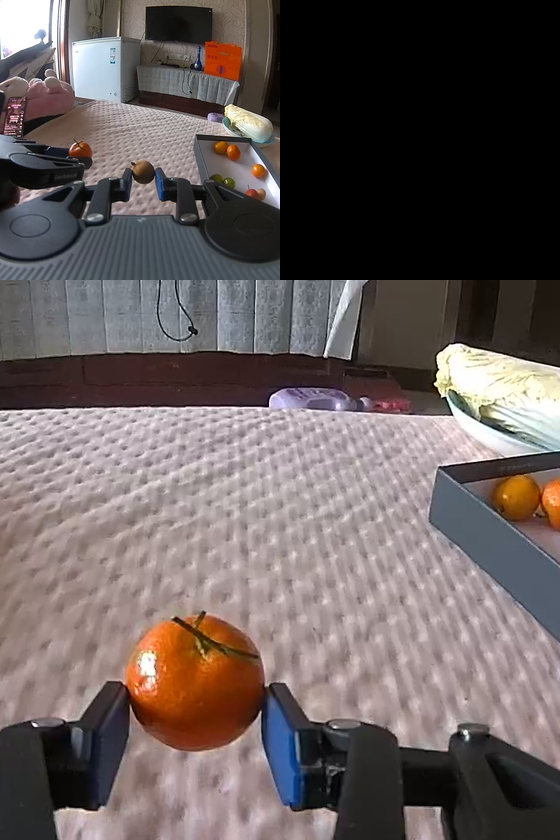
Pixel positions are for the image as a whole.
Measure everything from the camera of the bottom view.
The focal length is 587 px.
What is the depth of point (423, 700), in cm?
25.7
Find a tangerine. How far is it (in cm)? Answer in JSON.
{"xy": [195, 682], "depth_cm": 14.5}
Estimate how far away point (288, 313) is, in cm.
164.3
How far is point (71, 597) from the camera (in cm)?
32.1
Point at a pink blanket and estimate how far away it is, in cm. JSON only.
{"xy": [120, 508], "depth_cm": 39.9}
